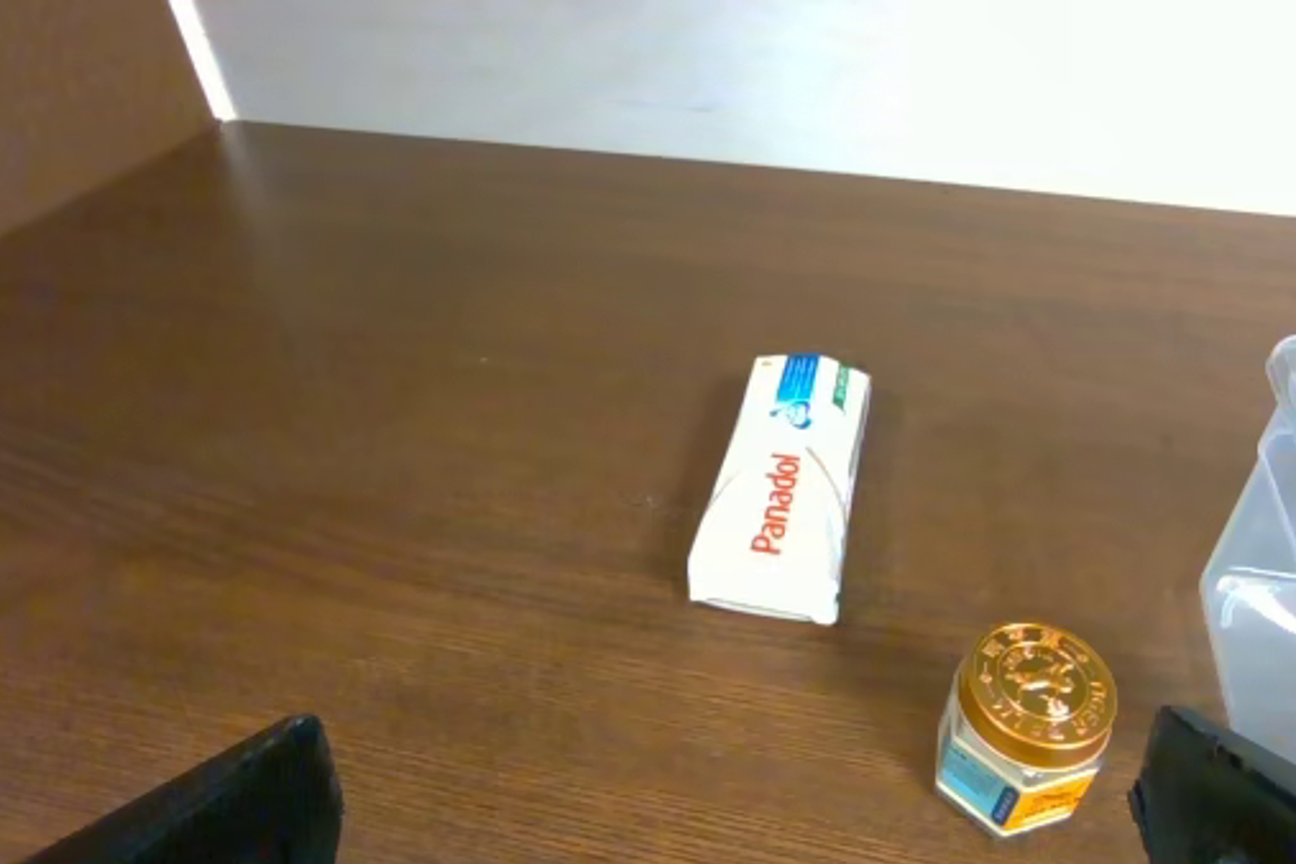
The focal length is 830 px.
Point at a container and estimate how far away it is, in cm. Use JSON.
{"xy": [1026, 727], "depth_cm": 20.6}
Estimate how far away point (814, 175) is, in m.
0.58
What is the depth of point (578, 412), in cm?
37.8
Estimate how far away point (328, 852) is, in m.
0.09
